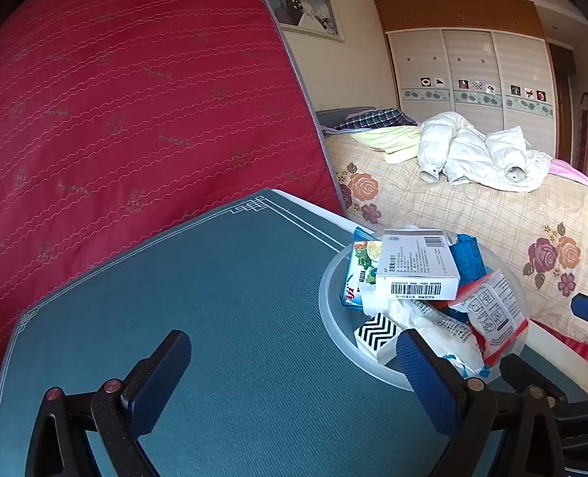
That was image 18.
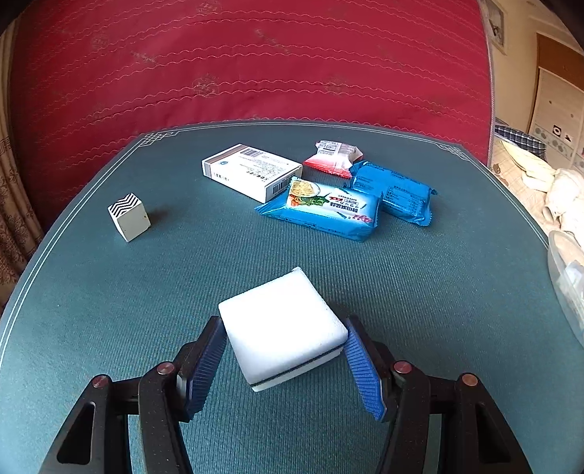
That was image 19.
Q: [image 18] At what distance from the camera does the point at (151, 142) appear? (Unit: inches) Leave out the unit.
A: 22.3
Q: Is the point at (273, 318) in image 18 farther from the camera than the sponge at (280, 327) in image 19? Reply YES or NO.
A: YES.
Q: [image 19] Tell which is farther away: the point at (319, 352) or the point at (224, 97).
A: point at (224, 97)
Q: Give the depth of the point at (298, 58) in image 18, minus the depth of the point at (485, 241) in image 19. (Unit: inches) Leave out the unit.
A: 62.6
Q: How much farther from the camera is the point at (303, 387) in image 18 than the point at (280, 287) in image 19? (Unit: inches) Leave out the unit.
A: 2.8
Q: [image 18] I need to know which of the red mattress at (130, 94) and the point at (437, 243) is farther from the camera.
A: red mattress at (130, 94)
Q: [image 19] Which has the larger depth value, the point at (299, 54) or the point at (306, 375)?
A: point at (299, 54)
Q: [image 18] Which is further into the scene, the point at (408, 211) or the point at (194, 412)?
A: point at (408, 211)
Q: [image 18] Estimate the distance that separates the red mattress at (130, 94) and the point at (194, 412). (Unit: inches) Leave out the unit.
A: 29.6
